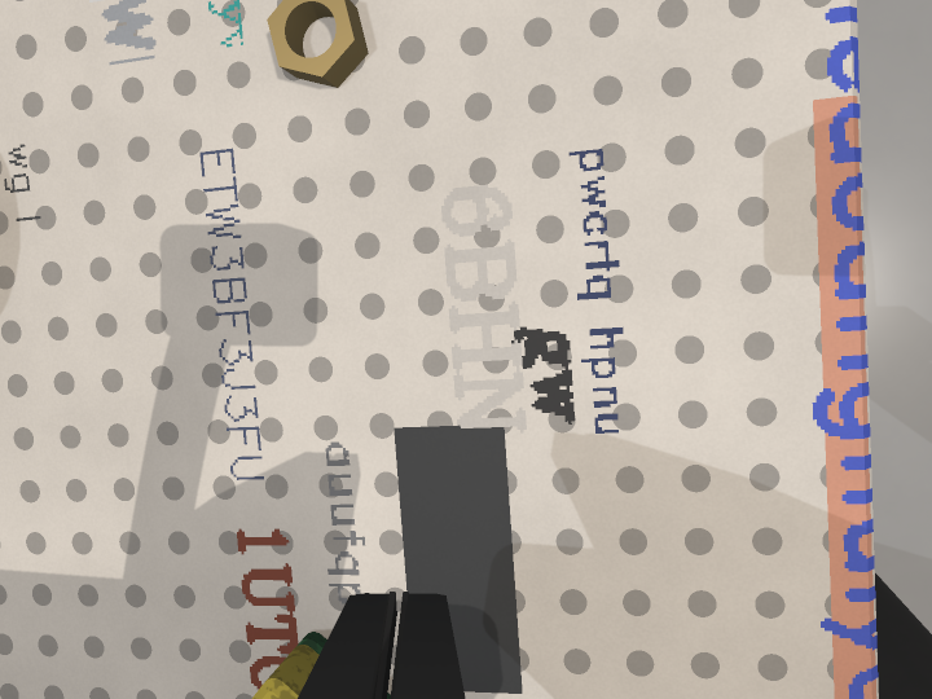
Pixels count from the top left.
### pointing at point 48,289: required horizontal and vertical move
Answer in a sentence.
Shift it 10.6 cm to the left and 0.0 cm up.

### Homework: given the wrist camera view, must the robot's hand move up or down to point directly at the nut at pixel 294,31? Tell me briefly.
Needs to go up.

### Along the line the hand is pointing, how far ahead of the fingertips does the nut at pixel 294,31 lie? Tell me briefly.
11.6 cm along the approach axis.

